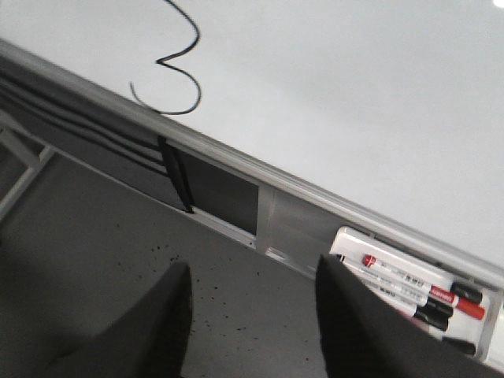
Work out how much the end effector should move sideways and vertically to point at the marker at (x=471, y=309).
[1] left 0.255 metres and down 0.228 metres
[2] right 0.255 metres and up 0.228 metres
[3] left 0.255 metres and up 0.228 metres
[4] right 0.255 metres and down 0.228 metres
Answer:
4
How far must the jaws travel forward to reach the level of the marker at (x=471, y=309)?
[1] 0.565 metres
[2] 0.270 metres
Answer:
2
